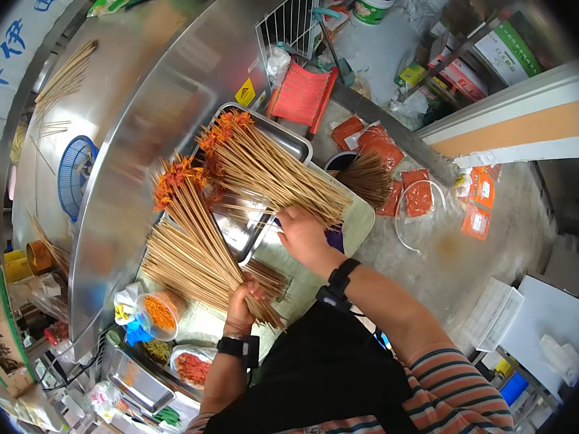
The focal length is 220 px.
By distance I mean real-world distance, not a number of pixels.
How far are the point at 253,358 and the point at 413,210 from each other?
111.2 cm

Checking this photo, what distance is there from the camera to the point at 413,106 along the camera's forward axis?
1.170m

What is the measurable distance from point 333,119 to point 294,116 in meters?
0.347

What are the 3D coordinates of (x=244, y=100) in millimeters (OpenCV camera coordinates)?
(-150, -400, 675)

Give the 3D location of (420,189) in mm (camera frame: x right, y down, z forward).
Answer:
(741, -153, 1096)

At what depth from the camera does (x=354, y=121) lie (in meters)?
1.067

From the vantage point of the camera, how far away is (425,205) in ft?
3.624

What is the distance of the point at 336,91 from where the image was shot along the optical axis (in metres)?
1.031

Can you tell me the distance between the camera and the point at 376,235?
1158mm

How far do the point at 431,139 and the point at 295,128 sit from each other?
75.6cm

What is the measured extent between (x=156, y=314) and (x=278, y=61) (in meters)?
0.927

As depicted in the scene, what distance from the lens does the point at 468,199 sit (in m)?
1.069

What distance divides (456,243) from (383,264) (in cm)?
53.1

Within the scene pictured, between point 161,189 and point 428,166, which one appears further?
point 428,166

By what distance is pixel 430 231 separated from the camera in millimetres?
1119

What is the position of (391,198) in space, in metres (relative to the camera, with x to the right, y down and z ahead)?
(0.552, -0.097, 1.107)

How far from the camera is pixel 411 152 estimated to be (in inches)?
42.45

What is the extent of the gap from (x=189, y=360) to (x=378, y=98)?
1816mm

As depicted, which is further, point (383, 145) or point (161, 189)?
point (383, 145)

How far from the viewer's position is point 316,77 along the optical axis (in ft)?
2.538
